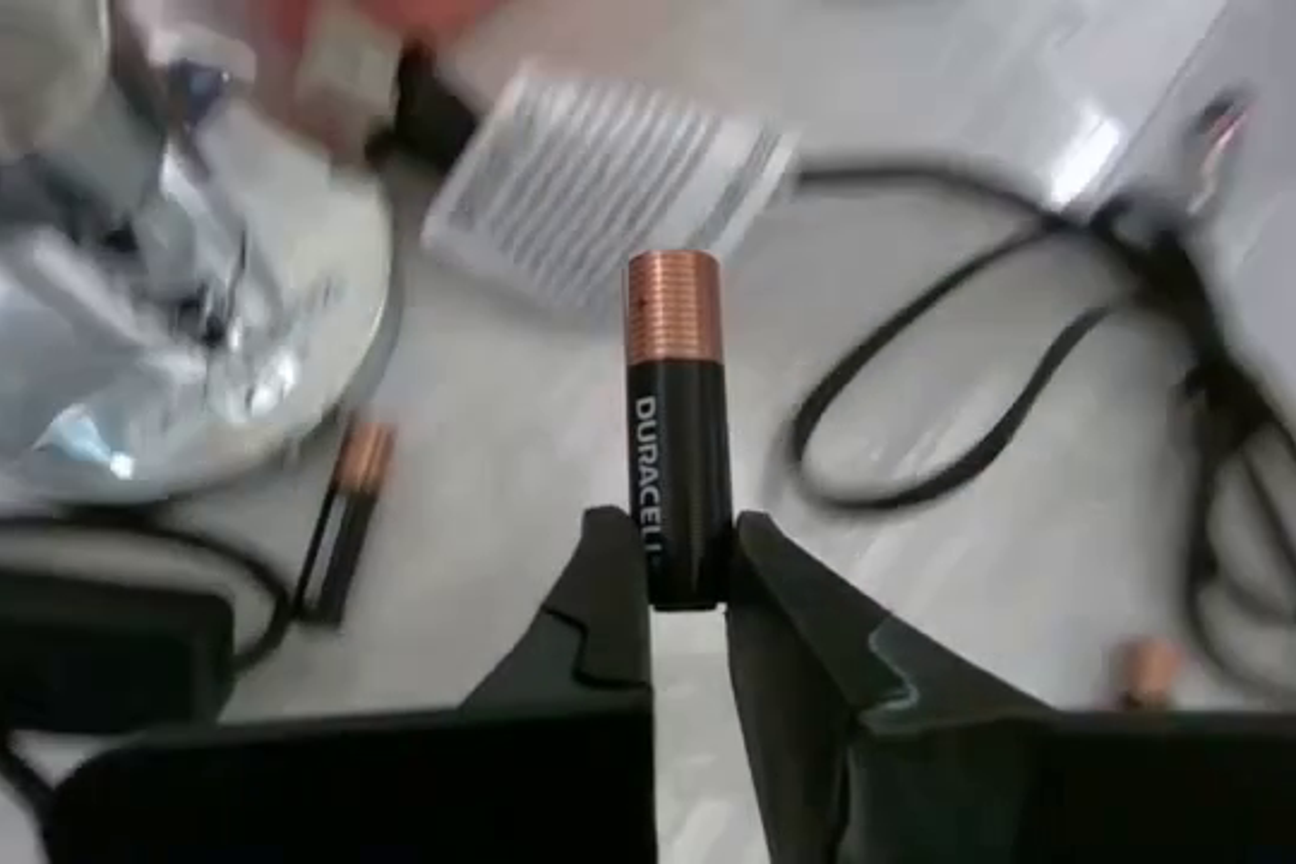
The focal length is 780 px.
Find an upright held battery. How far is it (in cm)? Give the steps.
Pixel: (668, 414)
Opposite edges: (667, 250), (687, 611)
Size in the image = √((687 - 667)² + (611 - 250)²) = 362 px
Actual size ≈ 4.9 cm
Depth = focal length × actual size / size in the image = 780 × 4.9 / 362 = 10.6 cm
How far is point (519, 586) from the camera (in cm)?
17.4
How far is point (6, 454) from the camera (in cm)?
14.4
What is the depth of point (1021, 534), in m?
0.199
